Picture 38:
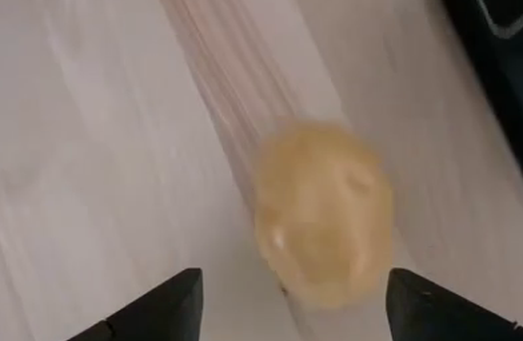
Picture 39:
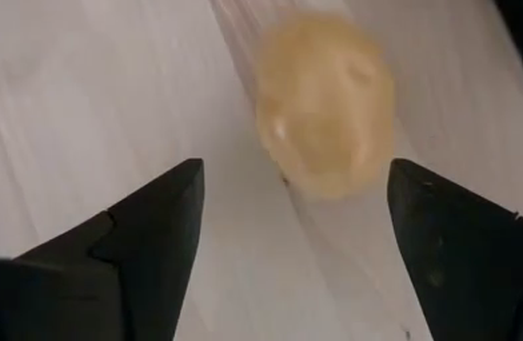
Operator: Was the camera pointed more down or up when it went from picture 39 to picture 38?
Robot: up
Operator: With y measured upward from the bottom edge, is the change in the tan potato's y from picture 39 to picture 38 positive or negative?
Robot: negative
